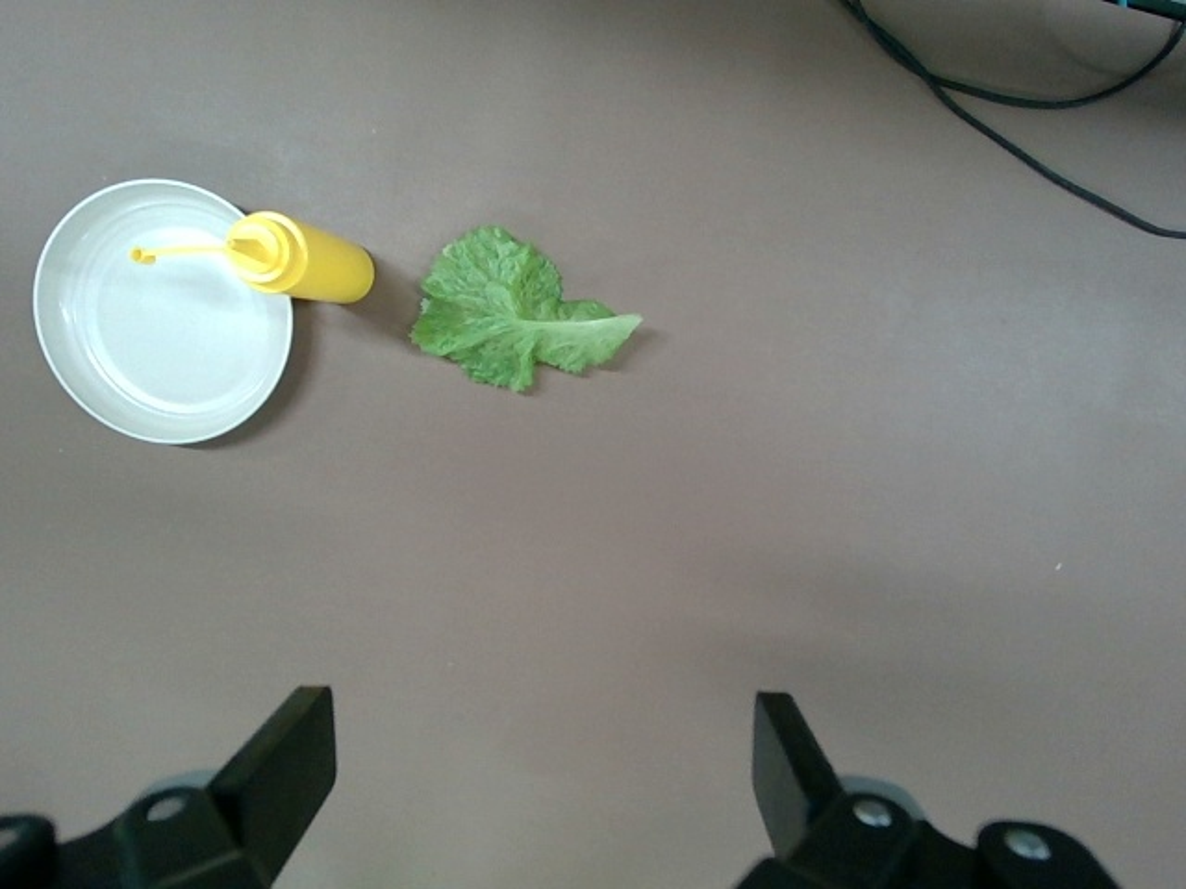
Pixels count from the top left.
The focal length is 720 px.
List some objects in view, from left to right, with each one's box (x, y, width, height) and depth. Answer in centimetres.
1. white plate: [33, 180, 260, 264], 56.5 cm
2. yellow squeeze bottle: [130, 211, 244, 93], 41.1 cm
3. green lettuce leaf: [411, 226, 230, 167], 54.4 cm

